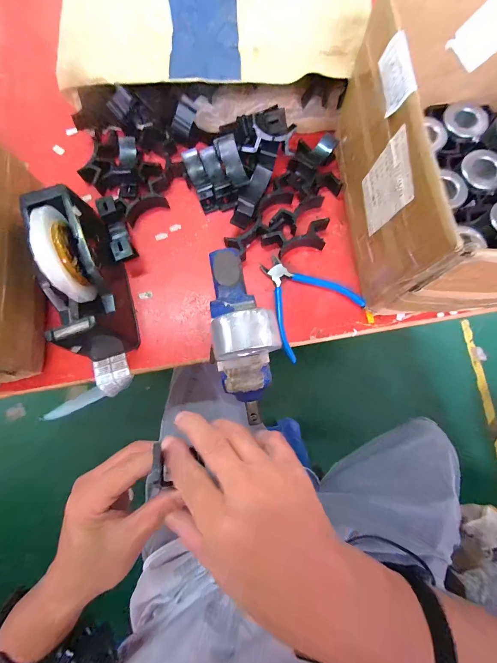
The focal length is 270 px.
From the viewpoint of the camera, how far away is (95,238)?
0.35 metres

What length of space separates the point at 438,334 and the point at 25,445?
195.5 centimetres

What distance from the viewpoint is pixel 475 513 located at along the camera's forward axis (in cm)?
92.8

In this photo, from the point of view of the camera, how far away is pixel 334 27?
0.36 m

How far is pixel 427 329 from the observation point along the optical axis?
4.026 feet

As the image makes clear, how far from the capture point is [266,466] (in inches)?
7.26

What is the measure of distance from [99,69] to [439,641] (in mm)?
646

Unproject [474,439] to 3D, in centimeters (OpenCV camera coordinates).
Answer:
(94.4, 44.9, 112.3)

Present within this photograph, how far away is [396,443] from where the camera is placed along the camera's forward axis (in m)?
0.50

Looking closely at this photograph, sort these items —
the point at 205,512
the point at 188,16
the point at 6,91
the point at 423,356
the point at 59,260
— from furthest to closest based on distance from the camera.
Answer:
the point at 423,356, the point at 6,91, the point at 188,16, the point at 59,260, the point at 205,512

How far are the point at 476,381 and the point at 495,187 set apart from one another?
1.10 meters

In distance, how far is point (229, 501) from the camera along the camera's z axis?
16.6 centimetres

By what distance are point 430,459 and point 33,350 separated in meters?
0.64

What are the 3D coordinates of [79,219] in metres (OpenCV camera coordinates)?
(-0.205, -0.136, 0.328)

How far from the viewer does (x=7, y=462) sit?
1.20m

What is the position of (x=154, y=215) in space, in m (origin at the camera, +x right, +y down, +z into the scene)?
(-0.149, -0.184, 0.426)

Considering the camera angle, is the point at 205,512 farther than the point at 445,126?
No

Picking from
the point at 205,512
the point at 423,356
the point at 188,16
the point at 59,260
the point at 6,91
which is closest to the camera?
the point at 205,512

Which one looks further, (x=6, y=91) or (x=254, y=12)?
(x=6, y=91)

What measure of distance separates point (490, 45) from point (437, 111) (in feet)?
0.25

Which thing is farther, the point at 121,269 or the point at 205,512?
the point at 121,269

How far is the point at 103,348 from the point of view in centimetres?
37.3

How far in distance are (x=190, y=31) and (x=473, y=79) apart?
1.326 ft
